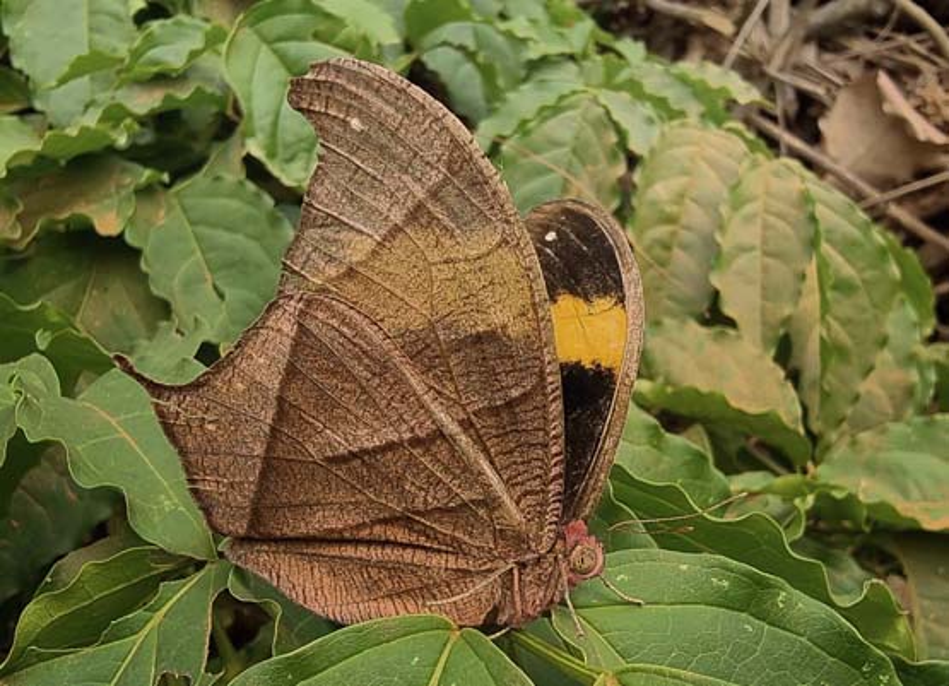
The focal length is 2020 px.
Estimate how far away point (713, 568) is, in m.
0.157
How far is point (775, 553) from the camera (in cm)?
17.3
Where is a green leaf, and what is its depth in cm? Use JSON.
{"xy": [760, 553], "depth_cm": 17.4}
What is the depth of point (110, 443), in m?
0.170
